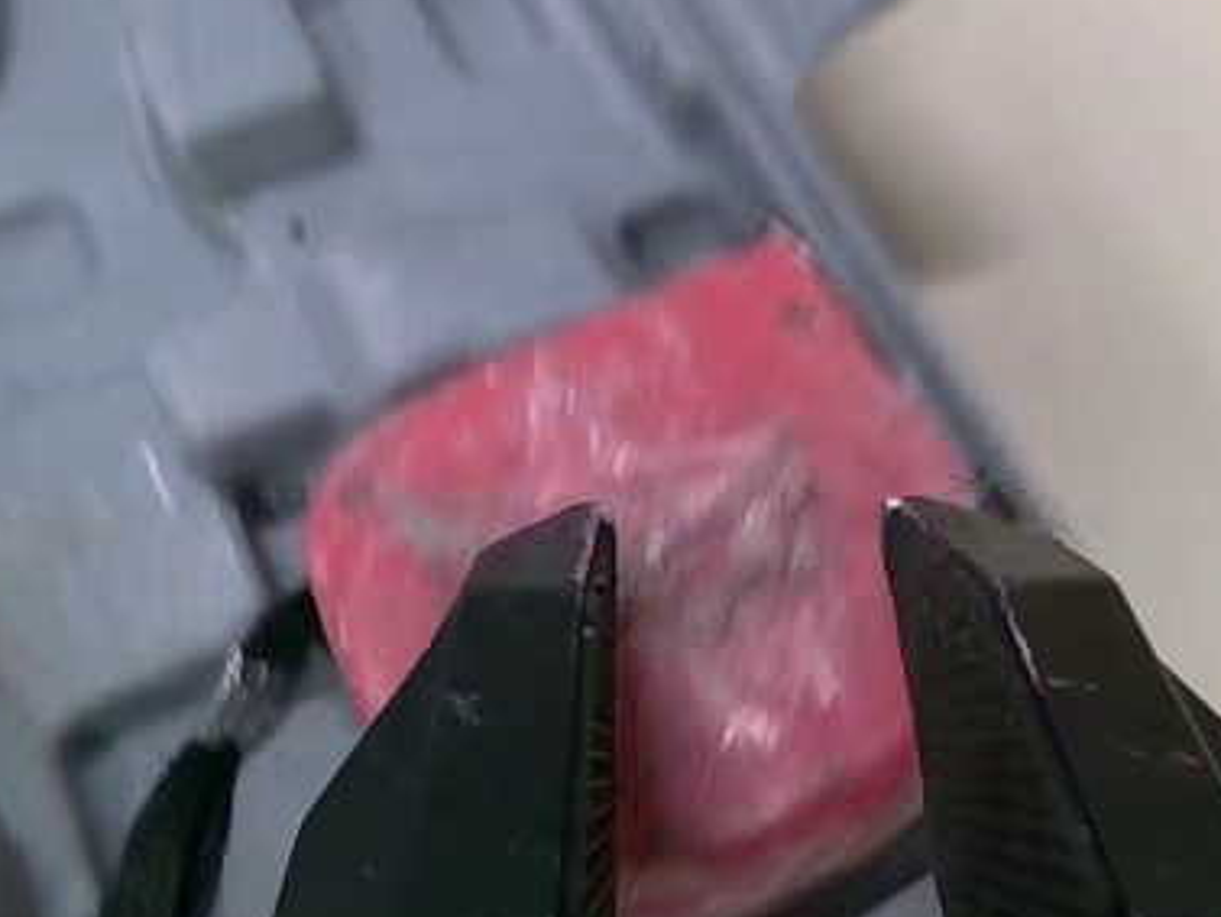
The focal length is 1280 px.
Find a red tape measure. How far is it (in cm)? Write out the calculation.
Pixel: (675, 523)
Endpoints: (520, 347), (828, 880)
Apparent size = √((828 - 520)² + (880 - 347)²) = 616 px
True size ≈ 5.6 cm
Distance from the camera = focal length · true size / apparent size = 1280 · 5.6 / 616 = 11.6 cm
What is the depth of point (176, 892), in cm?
11.4
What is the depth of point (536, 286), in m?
0.134
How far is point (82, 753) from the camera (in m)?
0.120
